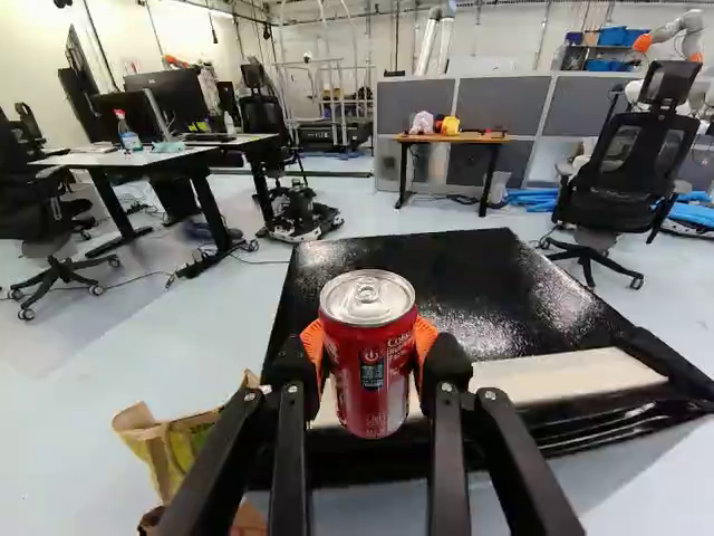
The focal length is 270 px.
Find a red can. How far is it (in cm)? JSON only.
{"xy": [368, 309], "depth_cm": 15.4}
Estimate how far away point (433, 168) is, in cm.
307.6
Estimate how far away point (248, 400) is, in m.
0.121
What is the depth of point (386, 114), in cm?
284.0
